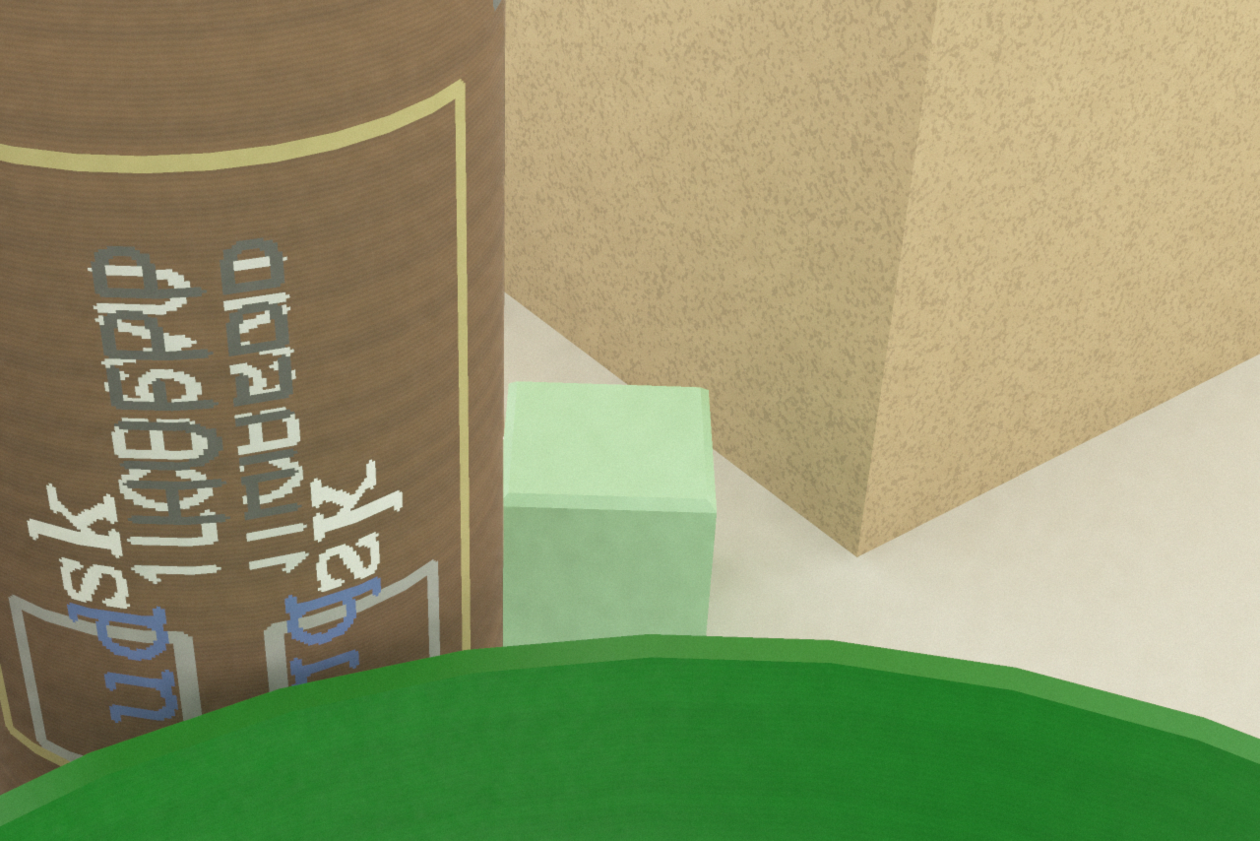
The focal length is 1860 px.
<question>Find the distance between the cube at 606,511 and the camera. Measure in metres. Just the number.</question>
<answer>0.238</answer>
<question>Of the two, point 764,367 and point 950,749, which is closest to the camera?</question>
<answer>point 950,749</answer>
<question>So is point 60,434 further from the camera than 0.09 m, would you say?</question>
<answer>Yes.</answer>
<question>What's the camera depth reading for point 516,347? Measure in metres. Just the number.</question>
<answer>0.317</answer>
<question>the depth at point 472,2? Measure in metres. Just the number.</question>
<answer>0.141</answer>
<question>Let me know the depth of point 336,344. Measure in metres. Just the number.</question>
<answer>0.145</answer>
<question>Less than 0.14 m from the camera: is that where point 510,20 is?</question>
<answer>No.</answer>
